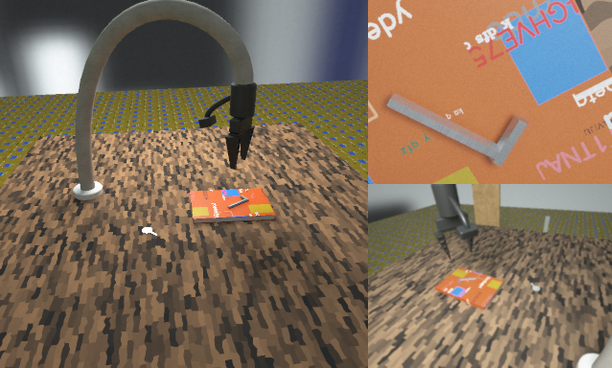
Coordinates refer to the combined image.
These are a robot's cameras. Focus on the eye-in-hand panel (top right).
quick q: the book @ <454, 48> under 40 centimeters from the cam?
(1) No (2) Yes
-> (2) Yes
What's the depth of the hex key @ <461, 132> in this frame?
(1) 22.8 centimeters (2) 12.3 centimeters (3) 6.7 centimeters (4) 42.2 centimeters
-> (1) 22.8 centimeters
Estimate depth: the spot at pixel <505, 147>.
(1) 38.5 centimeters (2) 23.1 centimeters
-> (2) 23.1 centimeters
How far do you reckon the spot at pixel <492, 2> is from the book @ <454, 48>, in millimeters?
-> 31 millimeters.
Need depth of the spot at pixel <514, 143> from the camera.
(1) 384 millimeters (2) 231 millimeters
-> (2) 231 millimeters
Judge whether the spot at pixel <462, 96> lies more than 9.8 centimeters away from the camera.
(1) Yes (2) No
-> (1) Yes
